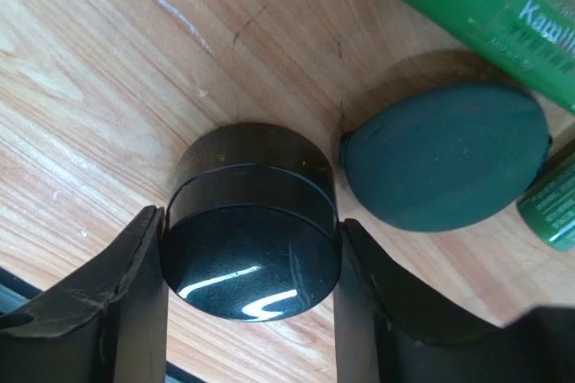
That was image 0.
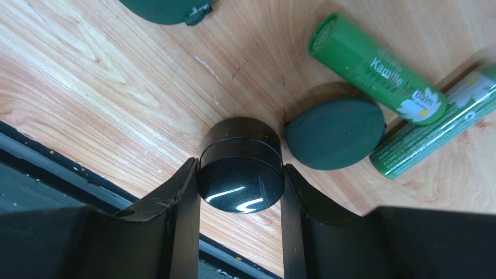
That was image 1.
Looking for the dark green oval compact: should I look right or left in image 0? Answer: right
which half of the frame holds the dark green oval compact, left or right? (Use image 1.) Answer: right
